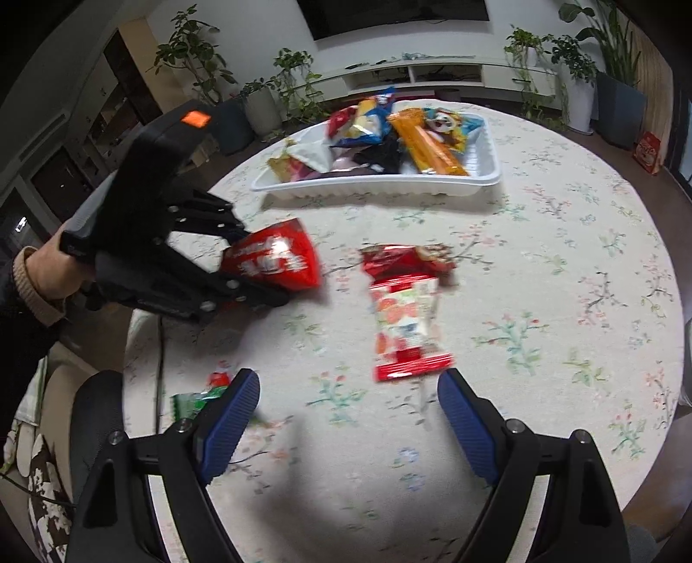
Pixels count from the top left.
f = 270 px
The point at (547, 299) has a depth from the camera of 133 millimetres.
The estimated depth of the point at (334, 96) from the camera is 1500 millimetres.
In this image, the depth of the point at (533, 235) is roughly 161 millimetres.
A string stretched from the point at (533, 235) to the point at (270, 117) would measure 2215 millimetres.
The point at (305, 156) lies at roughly 237 millimetres from the camera.
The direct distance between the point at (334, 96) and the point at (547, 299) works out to 2021 millimetres.
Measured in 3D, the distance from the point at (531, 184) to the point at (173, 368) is 364 millimetres.
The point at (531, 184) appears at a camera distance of 191 millimetres.
